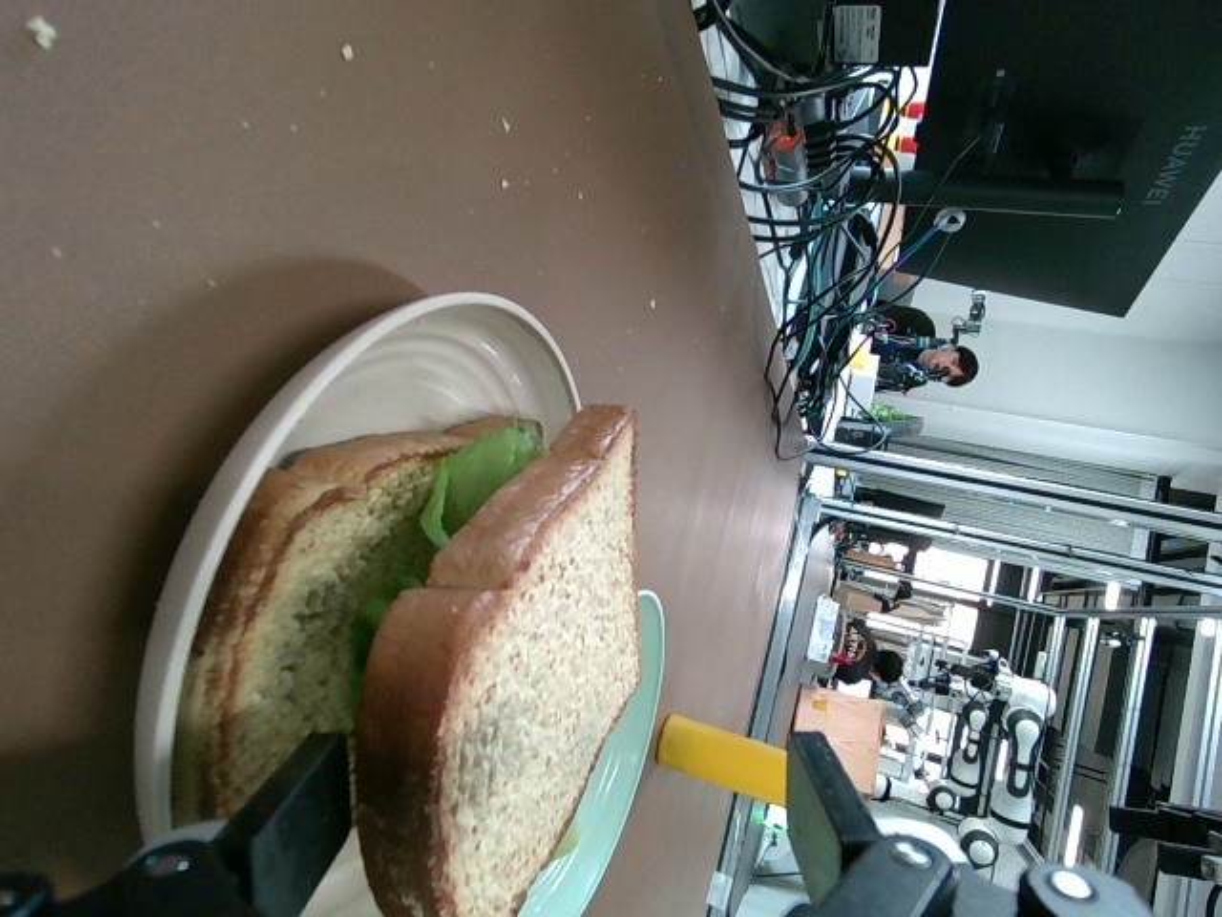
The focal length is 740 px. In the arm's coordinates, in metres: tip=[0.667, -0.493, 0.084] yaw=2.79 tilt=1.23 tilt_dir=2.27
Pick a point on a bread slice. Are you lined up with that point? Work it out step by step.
Bread slice: pixel (503, 677)
Spot straight below the gripper: (509, 725)
Offset right in the image ≈ 0.001 m
Offset up in the image ≈ 0.015 m
Image right, in the arm's axes = (cos(yaw), sin(yaw)) = (cos(2.79), sin(2.79)) = (-0.939, 0.344)
Image up, in the arm's axes = (-sin(yaw), cos(yaw)) = (-0.344, -0.939)
Move = offset right × image right + offset up × image up = 0.001 × (-0.939, 0.344) + 0.015 × (-0.344, -0.939) = (-0.006, -0.014) m
New position = tip + move = (0.667, -0.493) + (-0.006, -0.014) = (0.661, -0.507) m
Length of the move = √((-0.006)² + (-0.014)²) = 0.015 m
Lined up (within 0.02 m)? 0.015 < 0.02, so yes
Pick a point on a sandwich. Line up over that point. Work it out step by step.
Sandwich: pixel (443, 619)
Spot straight below the gripper: (509, 725)
Offset right in the image ≈ -0.007 m
Offset up in the image ≈ 0.037 m
Image right, in the arm's axes = (cos(yaw), sin(yaw)) = (cos(2.79), sin(2.79)) = (-0.939, 0.344)
Image up, in the arm's axes = (-sin(yaw), cos(yaw)) = (-0.344, -0.939)
Move = offset right × image right + offset up × image up = -0.007 × (-0.939, 0.344) + 0.037 × (-0.344, -0.939) = (-0.006, -0.037) m
New position = tip + move = (0.667, -0.493) + (-0.006, -0.037) = (0.661, -0.530) m
Length of the move = √((-0.006)² + (-0.037)²) = 0.037 m
Lined up before the move (within 0.02 m)? 0.037 ≥ 0.02, so no
